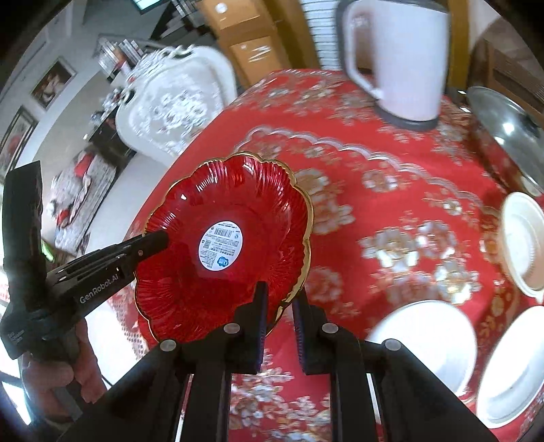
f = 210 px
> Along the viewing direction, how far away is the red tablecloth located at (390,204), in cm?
The red tablecloth located at (390,204) is at a depth of 25.1 centimeters.
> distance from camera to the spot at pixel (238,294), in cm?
The spot at pixel (238,294) sits 15.2 centimeters from the camera.
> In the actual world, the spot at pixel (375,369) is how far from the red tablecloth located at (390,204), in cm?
Going straight from the spot at pixel (375,369) to the red tablecloth located at (390,204) covers 23.7 centimeters.
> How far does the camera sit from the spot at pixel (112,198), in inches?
From the viewpoint of this photo, the spot at pixel (112,198) is 88.9 inches away.
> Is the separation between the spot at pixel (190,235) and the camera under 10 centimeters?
No
